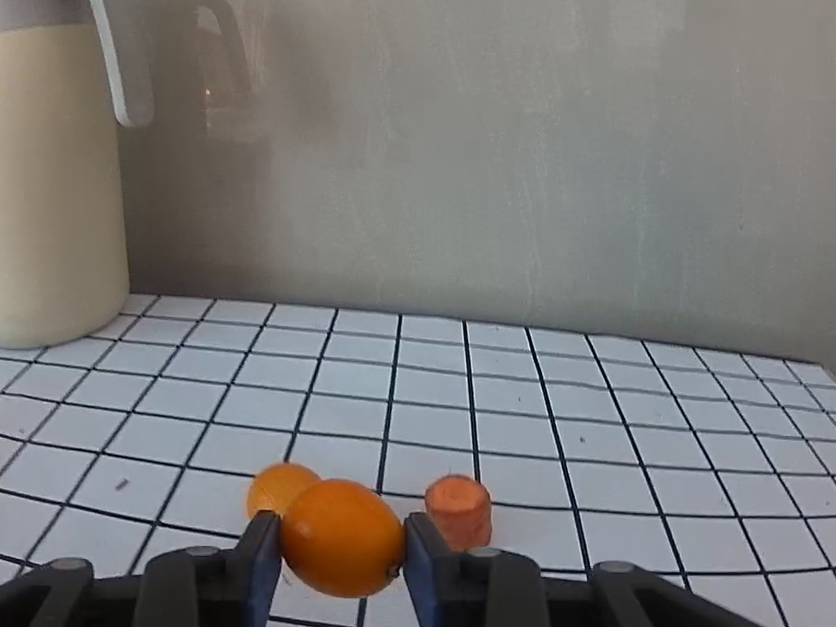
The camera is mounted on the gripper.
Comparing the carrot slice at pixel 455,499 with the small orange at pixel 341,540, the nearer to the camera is the small orange.
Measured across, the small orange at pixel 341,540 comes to 29 millimetres.
